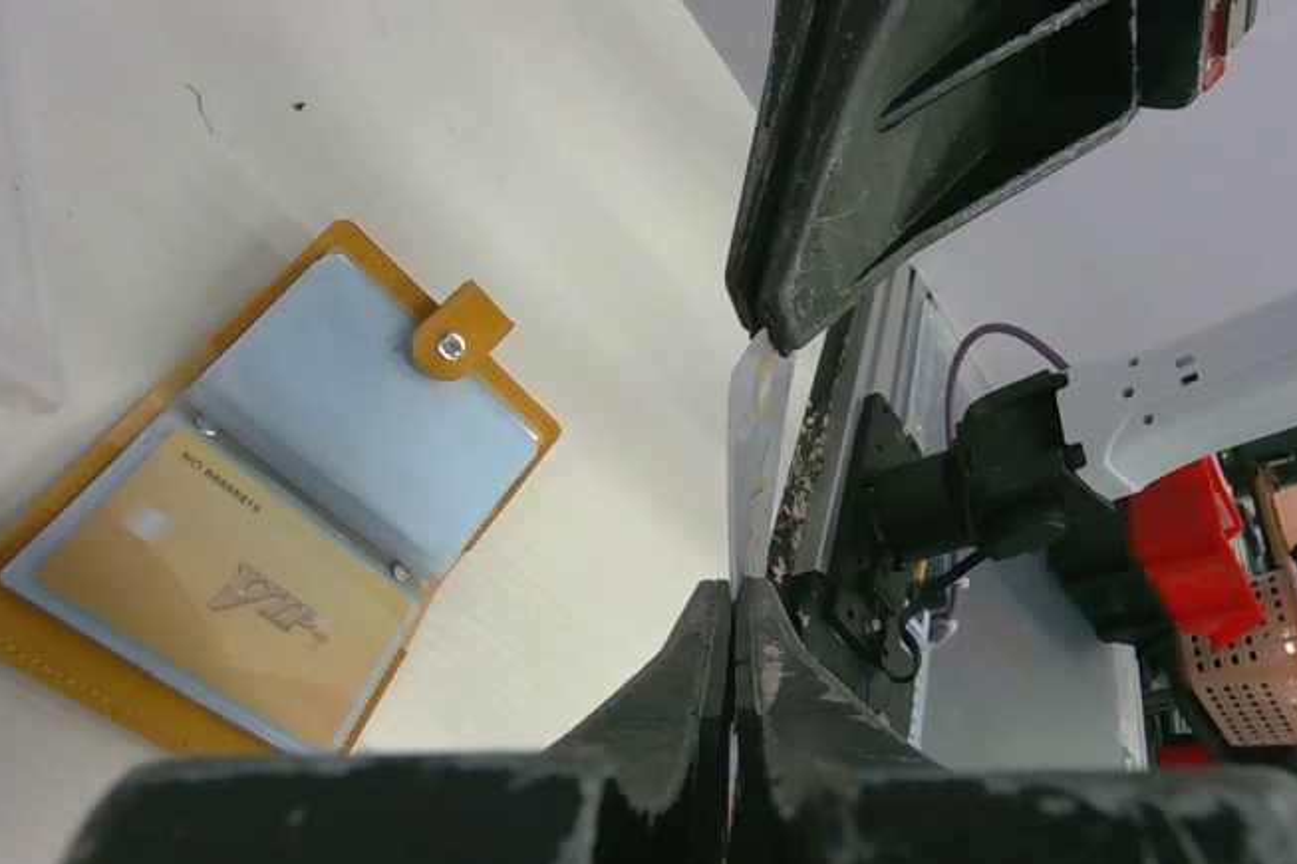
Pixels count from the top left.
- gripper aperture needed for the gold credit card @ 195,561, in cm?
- About 5.4 cm, judging by the image.
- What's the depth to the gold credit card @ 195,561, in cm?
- 23.0 cm from the camera.
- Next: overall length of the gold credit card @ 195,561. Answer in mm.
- Approximately 86 mm.
